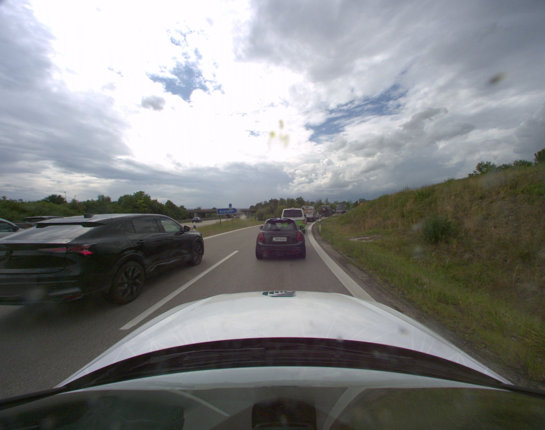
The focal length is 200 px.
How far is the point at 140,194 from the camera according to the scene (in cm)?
7664

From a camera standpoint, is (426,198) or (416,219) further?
(426,198)

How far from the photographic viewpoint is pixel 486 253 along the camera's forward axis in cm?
606

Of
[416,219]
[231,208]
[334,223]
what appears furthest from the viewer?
[231,208]

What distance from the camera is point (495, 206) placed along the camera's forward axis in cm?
736

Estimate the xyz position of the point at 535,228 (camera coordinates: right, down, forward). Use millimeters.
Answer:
(7079, 393, 5572)

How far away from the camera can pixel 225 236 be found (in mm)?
14689

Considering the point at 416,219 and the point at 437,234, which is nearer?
the point at 437,234

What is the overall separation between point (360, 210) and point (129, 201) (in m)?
75.0

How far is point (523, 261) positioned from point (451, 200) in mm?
5969

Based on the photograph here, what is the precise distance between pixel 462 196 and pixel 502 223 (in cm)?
402

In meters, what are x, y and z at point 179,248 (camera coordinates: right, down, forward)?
(-2.56, 0.92, 5.42)

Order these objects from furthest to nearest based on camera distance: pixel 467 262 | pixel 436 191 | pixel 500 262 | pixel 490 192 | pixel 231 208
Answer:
pixel 231 208
pixel 436 191
pixel 490 192
pixel 467 262
pixel 500 262

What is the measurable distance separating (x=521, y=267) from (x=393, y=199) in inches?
516

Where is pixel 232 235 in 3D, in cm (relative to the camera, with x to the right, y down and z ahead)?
(-331, 161, 1524)

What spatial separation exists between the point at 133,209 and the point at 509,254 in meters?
88.8

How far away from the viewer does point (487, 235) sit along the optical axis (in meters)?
6.56

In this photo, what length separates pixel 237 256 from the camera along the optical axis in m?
7.52

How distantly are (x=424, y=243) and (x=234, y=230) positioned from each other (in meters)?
14.9

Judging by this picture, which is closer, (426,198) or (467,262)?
(467,262)

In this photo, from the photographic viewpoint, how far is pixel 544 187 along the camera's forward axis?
6679 millimetres

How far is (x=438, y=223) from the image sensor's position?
8252 mm

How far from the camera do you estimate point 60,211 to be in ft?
144
